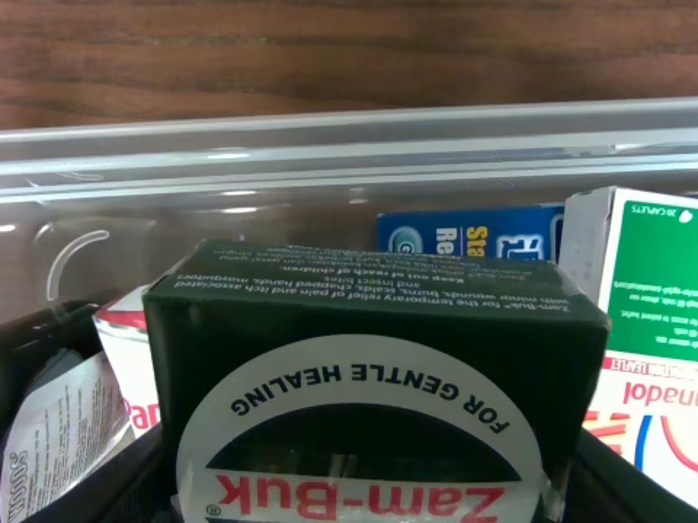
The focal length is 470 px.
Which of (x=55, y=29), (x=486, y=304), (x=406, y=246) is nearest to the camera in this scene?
(x=486, y=304)

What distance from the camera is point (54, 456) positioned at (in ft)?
0.368

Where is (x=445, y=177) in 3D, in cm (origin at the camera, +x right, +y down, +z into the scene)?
(3.2, -2.8, 15.7)

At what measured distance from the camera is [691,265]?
0.102m

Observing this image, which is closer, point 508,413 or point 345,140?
point 508,413

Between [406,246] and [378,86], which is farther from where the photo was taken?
[378,86]

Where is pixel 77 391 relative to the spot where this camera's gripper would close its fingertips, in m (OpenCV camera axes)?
(-0.069, -0.001, 0.025)

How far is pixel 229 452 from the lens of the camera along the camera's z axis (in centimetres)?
6.6

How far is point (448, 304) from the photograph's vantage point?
0.201 ft

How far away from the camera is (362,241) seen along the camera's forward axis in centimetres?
15.9

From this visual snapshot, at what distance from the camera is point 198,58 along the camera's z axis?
6.01 inches

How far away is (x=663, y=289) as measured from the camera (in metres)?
0.102

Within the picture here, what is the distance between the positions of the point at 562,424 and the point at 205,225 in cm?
12.7

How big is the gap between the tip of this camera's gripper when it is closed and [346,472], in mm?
29

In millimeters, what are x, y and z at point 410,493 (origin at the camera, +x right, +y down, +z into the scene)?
(9, 33, 67)

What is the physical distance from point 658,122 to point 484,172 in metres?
0.059

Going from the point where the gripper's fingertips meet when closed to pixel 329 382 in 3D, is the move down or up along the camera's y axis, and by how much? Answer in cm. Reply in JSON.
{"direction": "up", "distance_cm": 1.8}

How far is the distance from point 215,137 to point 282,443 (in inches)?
4.61

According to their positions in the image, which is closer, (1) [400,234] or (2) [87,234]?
(1) [400,234]

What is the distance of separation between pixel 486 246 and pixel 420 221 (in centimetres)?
1.9

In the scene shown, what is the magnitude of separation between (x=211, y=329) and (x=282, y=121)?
4.31 inches

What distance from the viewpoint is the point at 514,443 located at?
0.065 metres

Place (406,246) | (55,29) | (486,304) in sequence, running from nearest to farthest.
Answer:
(486,304) < (406,246) < (55,29)

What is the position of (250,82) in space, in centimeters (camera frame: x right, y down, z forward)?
(-3.2, -5.9, 15.4)

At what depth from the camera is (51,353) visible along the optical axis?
0.119 metres

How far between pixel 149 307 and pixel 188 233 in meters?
0.104

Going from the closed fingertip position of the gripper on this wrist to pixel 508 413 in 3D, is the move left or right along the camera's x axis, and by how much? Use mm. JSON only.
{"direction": "right", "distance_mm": 22}
